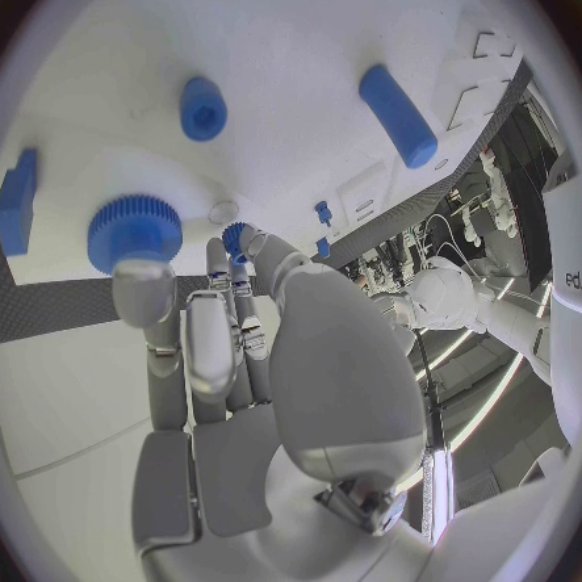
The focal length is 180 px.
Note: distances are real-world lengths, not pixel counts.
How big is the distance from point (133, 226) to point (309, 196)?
5.46 inches

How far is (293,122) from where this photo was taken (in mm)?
74

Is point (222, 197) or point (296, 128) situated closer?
point (296, 128)

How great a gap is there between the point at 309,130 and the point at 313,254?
0.853 ft

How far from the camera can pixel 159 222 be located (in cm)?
7.9

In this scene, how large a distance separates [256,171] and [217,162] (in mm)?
26

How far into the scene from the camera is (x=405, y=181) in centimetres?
18.6

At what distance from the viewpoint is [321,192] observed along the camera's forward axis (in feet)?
0.518

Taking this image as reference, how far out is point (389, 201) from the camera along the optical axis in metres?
0.240

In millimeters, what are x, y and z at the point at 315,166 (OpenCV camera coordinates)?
(18, -71, 114)

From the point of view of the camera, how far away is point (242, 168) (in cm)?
8.9

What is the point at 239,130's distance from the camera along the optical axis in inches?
2.60

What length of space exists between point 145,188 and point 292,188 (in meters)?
0.098

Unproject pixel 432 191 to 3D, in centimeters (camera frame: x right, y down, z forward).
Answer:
(30.9, -17.6, 29.3)

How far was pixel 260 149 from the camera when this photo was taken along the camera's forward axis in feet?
0.269

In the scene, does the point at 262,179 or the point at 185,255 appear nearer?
the point at 262,179

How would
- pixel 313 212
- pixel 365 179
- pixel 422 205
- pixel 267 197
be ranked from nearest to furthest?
pixel 267 197
pixel 365 179
pixel 313 212
pixel 422 205

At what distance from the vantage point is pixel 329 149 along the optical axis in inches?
4.02

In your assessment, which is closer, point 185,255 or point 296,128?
point 296,128

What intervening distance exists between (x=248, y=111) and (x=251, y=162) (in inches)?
1.18

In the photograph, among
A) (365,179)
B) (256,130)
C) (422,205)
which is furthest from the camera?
(422,205)

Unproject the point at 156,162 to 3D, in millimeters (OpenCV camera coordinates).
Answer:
(-62, -49, 60)

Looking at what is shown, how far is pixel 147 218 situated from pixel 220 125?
0.063 meters
